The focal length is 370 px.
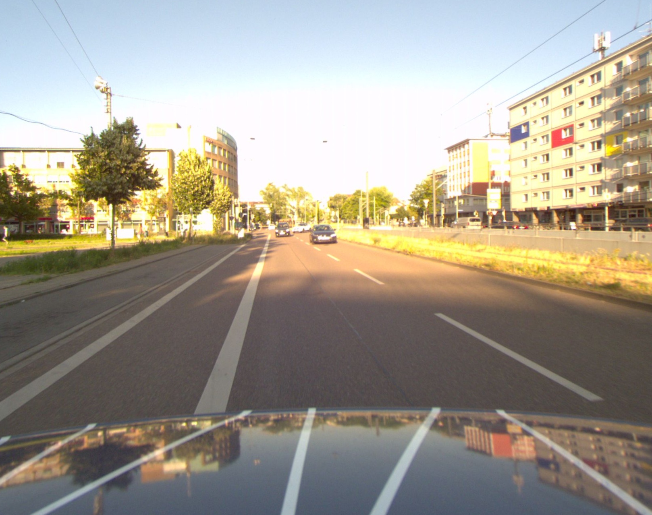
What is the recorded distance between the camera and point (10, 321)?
21.0 ft

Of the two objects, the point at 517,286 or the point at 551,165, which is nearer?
the point at 517,286

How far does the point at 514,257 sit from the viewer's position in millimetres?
14235

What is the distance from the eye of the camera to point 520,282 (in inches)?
339

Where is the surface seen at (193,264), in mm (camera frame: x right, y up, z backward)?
(-5804, -277, -15729)

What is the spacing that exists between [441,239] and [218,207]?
94.8 feet

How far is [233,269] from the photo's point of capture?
46.0 ft

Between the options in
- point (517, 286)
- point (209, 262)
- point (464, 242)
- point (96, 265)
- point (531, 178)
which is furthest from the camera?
point (531, 178)

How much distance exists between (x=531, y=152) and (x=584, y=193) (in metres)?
12.4

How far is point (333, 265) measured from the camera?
46.3ft

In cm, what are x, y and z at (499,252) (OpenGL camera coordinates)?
(746, 28, -1626)

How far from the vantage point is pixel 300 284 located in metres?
10.1

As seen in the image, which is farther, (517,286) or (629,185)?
(629,185)

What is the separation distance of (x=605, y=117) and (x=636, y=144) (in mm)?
6439

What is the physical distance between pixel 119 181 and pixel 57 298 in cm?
774

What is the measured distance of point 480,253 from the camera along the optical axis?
16539 mm

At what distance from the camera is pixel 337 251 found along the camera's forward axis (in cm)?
2059

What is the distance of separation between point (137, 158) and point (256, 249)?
986cm

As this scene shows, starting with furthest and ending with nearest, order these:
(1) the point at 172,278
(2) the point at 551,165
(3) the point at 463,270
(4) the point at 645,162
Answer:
(2) the point at 551,165, (4) the point at 645,162, (1) the point at 172,278, (3) the point at 463,270

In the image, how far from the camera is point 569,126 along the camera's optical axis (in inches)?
1965

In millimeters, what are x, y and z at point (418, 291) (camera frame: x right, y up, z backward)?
(2079, -747, -8602)

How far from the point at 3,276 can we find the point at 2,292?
285cm

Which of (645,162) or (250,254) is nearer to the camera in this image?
(250,254)
